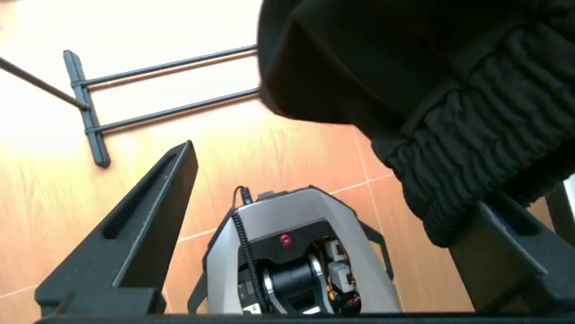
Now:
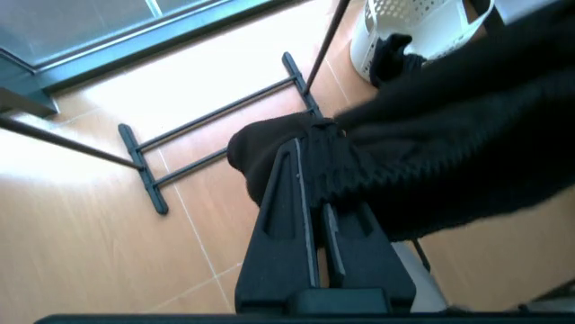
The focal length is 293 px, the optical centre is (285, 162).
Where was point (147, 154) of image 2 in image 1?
[96, 93]
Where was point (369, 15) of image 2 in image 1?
out of view
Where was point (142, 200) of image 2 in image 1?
[79, 146]
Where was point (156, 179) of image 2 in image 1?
[102, 124]
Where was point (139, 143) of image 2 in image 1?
[87, 78]
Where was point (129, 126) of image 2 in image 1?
[77, 55]
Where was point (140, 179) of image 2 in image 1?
[81, 121]
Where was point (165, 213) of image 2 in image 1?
[106, 166]
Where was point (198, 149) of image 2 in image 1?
[158, 99]
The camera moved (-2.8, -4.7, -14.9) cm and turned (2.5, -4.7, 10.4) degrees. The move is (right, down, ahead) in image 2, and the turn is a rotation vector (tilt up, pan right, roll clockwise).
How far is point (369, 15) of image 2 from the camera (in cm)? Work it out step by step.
Same point in image 1: out of view, so can't triangulate
Depth ≈ 100.6 cm
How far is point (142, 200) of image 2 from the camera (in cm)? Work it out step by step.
Same point in image 1: (79, 146)
Lens distortion: small
Corrected for the turn = (79, 146) rotated by (-2.5, 4.7, -10.4) degrees = (114, 193)
Shift in x = 114 - 142 = -28 px
Pixels from centre = 114 - 285 = -171 px
Depth = (focal length * move right - pixels from centre * move ahead) / shift = (293 * (-2.8) - (-171) * (-14.9)) / (-28) = (-820.4 - 2547.9) / (-28) = -3368.3 / (-28) = 120.3 cm
